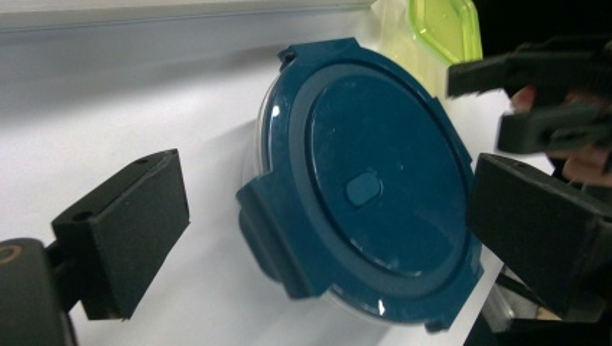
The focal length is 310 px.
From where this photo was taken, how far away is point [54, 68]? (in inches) 6.0 inches
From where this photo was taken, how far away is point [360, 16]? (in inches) 12.6 inches
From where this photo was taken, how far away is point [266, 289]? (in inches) 6.9 inches
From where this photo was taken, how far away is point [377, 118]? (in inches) 6.4 inches
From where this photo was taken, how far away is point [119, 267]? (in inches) 2.5 inches
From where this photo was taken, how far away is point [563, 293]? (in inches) 2.6 inches
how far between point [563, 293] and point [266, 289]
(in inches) 5.4 inches
